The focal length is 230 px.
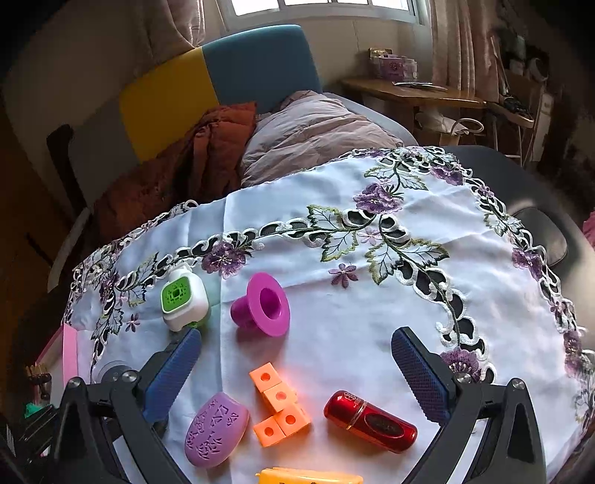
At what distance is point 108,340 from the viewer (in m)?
0.21

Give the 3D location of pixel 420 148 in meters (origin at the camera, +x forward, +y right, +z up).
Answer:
(0.346, 0.234, 0.211)

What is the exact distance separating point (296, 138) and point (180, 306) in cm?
40.2

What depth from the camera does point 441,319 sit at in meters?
0.17

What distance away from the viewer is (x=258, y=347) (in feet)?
0.63

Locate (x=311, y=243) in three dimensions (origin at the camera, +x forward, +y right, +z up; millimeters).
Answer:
(253, 17, 19)

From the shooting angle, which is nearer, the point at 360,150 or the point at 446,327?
the point at 446,327

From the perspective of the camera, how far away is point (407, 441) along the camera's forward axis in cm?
10.3

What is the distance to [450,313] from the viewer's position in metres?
0.17

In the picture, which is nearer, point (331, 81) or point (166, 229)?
point (166, 229)

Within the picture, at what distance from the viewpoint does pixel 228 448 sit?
0.12 meters

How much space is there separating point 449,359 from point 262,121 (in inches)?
26.84

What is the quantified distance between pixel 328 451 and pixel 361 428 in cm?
3.7

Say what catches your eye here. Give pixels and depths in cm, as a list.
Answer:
- magenta spool [262,305]: 19.2 cm
- orange cubes [279,406]: 13.9 cm

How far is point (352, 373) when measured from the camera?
0.536 ft

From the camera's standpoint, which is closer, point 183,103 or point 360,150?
point 360,150

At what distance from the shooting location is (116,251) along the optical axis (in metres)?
0.33

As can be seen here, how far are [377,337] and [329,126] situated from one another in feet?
1.40
